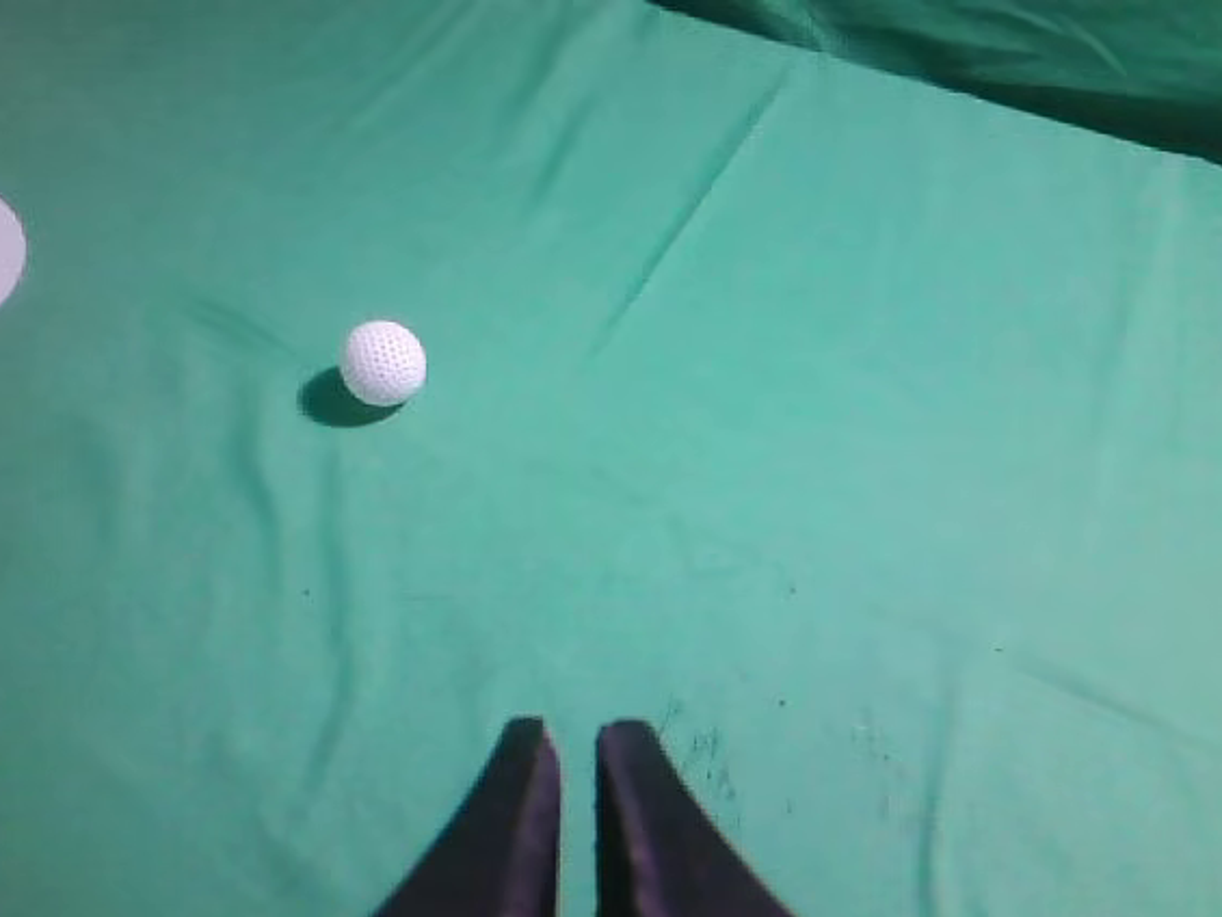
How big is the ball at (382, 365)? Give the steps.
Physical size ≈ 4.0 cm
Endpoints: (382, 321), (382, 405)
Size in pixels = 405 − 321 = 84 px
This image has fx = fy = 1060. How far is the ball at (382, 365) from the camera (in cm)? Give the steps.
Distance = focal length × physical size / size in pixels = 1060 × 4.0 / 84 = 50.5 cm
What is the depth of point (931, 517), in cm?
47.4
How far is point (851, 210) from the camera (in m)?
0.591
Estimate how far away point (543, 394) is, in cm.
52.2
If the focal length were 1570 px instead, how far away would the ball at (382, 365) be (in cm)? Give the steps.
Distance = focal length × physical size / size in pixels = 1570 × 4.0 / 84 = 74.8 cm
